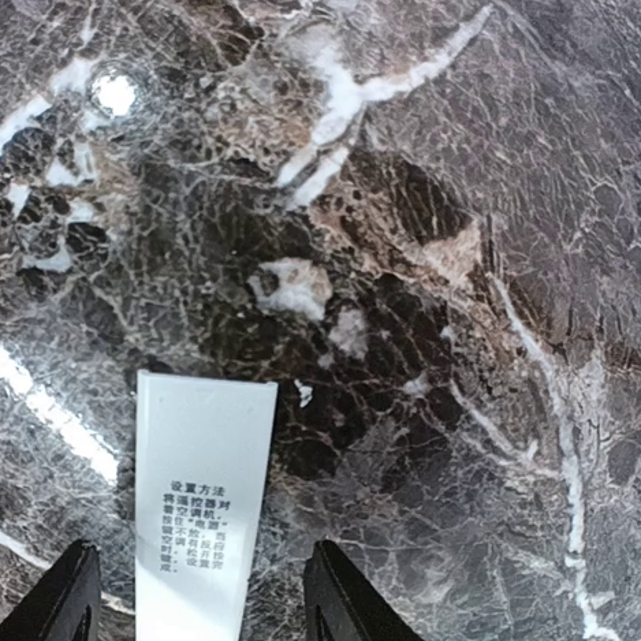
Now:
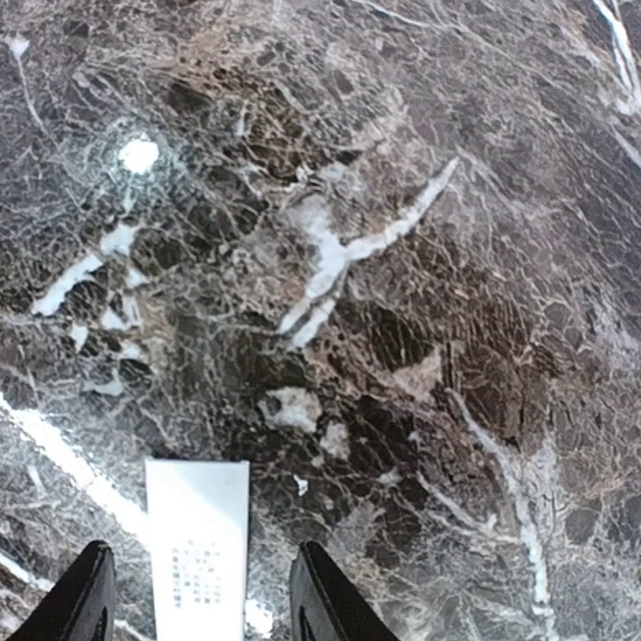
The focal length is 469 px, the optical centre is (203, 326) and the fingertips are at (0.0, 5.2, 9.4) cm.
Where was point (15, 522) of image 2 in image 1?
out of view
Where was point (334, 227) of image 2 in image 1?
[347, 62]
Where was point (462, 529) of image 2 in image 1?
[499, 458]
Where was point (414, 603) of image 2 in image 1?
[437, 551]
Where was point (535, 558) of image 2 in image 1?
[574, 498]
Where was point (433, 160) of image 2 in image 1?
[464, 3]
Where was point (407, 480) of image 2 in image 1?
[438, 390]
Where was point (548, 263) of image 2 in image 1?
[597, 138]
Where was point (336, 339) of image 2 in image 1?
[351, 198]
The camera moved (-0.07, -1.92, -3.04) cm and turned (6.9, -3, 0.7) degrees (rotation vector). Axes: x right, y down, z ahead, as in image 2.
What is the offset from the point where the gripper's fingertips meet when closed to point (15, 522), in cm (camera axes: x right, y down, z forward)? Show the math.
In image 1: out of view, so can't triangulate
Depth ≈ 13.9 cm
Right of the camera ≈ -6.3 cm
Down from the camera ≈ 6.6 cm
From the fingertips = (right, down, depth) - fingertips = (-6.3, 6.6, 13.9) - (0.0, 5.2, 9.4) = (-6.3, 1.4, 4.5) cm
Is that point where the fingertips would close? no
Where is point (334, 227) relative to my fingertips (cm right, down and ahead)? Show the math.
In image 1: (347, 62)
Lens distortion: too large to triangulate
Depth ≈ 11.9 cm
Right of the camera ≈ 3.5 cm
Down from the camera ≈ -2.6 cm
From the fingertips = (right, down, depth) - fingertips = (3.5, -2.6, 11.9) - (0.0, 5.2, 9.4) = (3.5, -7.8, 2.5) cm
Is that point where the fingertips would close? no
